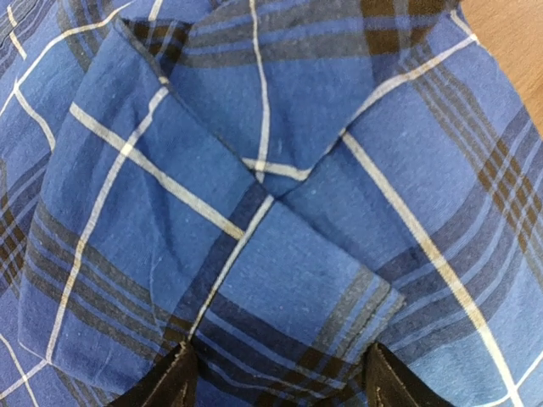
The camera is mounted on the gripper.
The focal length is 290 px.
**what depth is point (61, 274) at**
The camera is 3.4 inches from point (61, 274).

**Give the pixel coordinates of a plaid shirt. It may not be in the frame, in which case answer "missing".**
(254, 212)

